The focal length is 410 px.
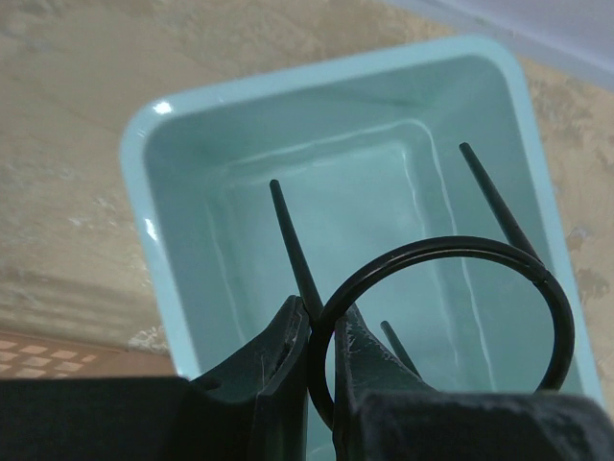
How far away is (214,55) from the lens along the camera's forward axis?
350 millimetres

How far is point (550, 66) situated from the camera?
14.44 inches

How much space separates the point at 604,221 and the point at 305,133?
0.994 ft

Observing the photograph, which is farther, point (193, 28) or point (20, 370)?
point (193, 28)

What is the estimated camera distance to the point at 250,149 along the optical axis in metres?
0.29

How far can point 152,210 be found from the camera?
20.2cm

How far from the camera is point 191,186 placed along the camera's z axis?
10.95 inches

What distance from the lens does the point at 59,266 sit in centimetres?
34.0

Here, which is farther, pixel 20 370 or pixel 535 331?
pixel 20 370

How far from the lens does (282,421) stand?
6.3 centimetres

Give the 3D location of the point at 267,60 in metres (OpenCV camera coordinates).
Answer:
(-0.033, -0.143, 0.352)

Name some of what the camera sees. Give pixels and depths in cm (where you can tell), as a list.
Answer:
- teal bin (139,191): 20.2 cm
- black wire ring stand (442,247)

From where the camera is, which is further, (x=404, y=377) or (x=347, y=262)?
(x=347, y=262)

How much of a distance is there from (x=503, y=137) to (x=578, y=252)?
0.21 meters

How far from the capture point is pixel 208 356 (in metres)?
0.21

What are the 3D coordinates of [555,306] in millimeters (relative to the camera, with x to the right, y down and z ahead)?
(72, 22, 113)

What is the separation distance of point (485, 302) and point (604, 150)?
0.690 ft

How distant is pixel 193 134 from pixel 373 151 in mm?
174
